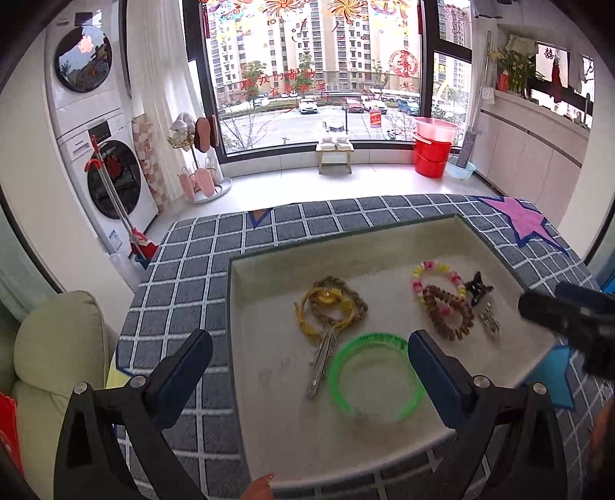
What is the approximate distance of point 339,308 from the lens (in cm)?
21.2

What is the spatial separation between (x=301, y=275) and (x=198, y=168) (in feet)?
5.068

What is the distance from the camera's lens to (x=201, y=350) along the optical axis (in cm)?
9.1

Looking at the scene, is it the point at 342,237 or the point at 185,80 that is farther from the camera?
the point at 185,80

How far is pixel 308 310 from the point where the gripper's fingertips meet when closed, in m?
0.086

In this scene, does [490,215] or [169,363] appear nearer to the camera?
[169,363]

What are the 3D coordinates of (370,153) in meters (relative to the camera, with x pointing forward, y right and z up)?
(1.762, 0.501, 0.902)

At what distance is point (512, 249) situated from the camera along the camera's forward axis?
256 mm

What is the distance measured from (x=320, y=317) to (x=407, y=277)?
10.4 centimetres

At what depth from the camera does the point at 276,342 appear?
19.7 centimetres

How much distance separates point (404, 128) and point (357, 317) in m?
2.060

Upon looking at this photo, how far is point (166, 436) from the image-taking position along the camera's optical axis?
132 mm

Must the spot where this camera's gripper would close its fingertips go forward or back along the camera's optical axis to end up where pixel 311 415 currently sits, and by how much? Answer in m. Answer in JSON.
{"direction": "forward", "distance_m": 0.020}

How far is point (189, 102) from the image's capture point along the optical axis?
1267 millimetres

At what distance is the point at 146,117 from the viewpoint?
3.603ft

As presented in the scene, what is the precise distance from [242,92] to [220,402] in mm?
1956

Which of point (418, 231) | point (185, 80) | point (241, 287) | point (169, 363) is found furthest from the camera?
point (185, 80)

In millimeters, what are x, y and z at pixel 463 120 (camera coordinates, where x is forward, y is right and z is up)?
(1531, 1398, 1299)

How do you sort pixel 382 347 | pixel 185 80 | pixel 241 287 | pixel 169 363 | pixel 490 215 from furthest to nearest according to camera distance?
pixel 185 80, pixel 490 215, pixel 241 287, pixel 382 347, pixel 169 363

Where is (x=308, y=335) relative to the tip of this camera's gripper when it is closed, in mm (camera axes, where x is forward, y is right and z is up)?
(68, -1, -28)

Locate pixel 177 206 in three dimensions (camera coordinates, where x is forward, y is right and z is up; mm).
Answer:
(1575, -1008, 431)

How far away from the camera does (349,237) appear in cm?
25.0

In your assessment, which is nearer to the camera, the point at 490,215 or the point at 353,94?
the point at 490,215

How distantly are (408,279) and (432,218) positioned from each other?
9.2 cm

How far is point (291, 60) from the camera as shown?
1.279 metres

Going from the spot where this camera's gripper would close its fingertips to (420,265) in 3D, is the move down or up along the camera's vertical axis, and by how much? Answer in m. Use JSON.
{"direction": "up", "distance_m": 0.032}

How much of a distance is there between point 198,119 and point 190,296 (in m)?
1.442
